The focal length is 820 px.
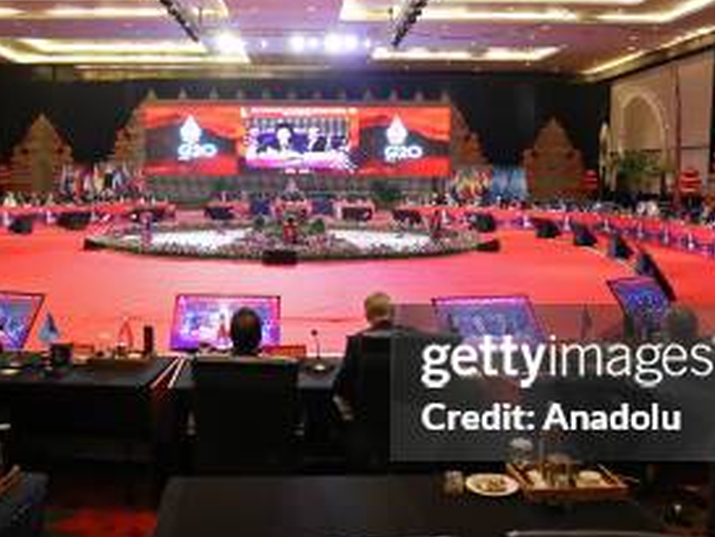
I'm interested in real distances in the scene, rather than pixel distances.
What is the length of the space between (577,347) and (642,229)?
44.4 feet

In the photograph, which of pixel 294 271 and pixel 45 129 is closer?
pixel 294 271

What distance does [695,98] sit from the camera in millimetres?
22085

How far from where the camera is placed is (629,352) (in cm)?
417

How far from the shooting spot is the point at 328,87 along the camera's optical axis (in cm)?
2669

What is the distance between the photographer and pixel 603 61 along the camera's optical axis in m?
25.7

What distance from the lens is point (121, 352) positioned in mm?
4338

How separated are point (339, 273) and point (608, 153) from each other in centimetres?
1878

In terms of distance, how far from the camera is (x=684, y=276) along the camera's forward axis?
12.0 metres

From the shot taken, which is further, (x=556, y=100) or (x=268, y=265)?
(x=556, y=100)

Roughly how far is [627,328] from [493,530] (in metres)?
3.29

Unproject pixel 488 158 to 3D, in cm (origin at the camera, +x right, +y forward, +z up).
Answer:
(425, 2824, 369)

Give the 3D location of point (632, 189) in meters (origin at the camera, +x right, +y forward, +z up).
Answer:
(7.58, 24.34, 2.23)

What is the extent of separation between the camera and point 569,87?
93.3 feet

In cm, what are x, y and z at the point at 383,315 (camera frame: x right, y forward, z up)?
(11, 404, -22)

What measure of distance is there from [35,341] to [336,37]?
15.6 meters

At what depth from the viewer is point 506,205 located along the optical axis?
2125cm

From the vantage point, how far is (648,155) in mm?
25191

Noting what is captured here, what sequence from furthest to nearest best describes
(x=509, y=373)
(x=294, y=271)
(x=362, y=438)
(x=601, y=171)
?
(x=601, y=171) → (x=294, y=271) → (x=509, y=373) → (x=362, y=438)

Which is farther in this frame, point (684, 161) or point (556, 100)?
point (556, 100)

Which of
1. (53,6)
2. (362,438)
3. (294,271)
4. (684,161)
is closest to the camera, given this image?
(362,438)

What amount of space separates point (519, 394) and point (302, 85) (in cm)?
2353

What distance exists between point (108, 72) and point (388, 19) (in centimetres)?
1133
